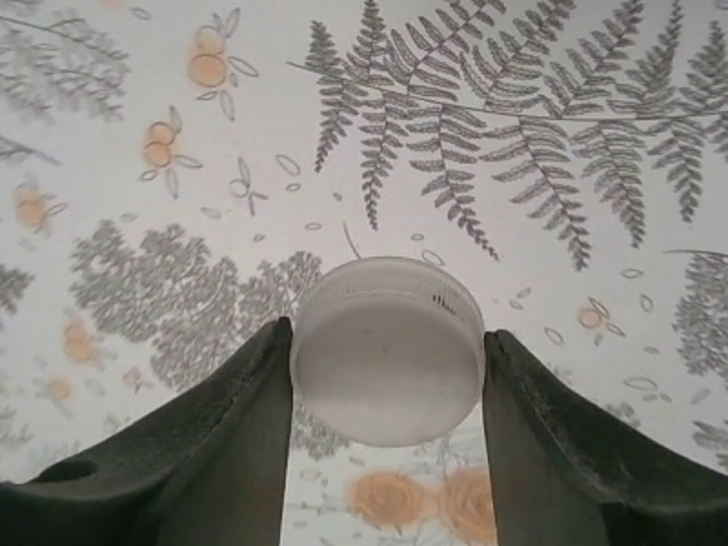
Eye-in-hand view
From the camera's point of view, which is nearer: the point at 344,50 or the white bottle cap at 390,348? The white bottle cap at 390,348
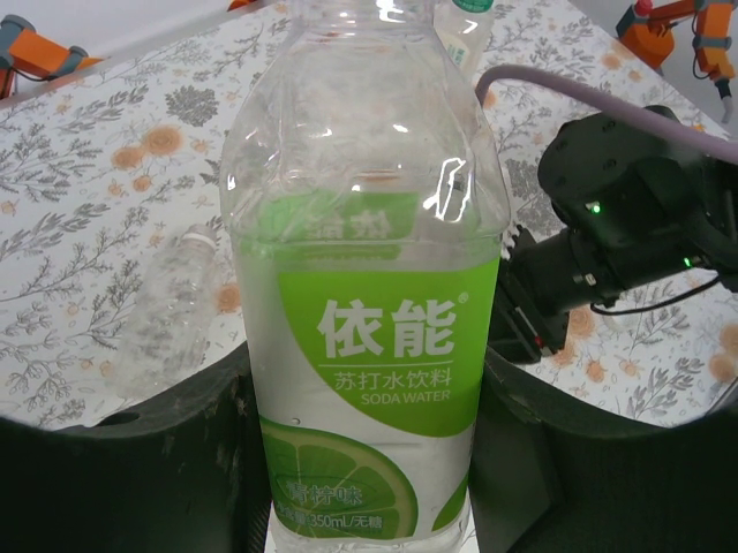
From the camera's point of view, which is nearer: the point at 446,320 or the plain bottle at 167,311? The point at 446,320
